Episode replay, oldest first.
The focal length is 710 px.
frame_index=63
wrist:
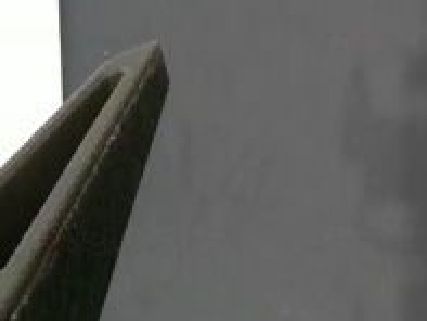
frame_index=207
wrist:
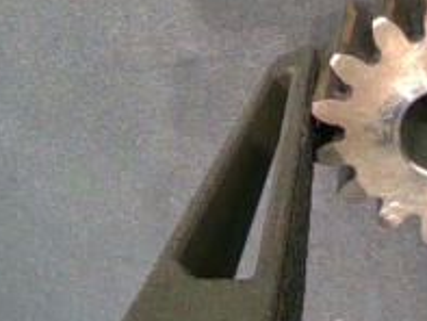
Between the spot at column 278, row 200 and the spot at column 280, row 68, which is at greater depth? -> The spot at column 280, row 68.
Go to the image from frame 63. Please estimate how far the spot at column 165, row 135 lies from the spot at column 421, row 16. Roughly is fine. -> Approx. 17 cm.
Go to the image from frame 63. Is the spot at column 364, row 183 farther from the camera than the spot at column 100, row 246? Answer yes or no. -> Yes.
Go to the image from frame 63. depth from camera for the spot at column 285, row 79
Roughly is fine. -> Approx. 42 cm.
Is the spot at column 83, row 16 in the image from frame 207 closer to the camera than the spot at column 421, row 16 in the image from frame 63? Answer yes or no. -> Yes.
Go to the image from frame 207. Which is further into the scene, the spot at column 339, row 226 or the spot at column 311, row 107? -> The spot at column 339, row 226.
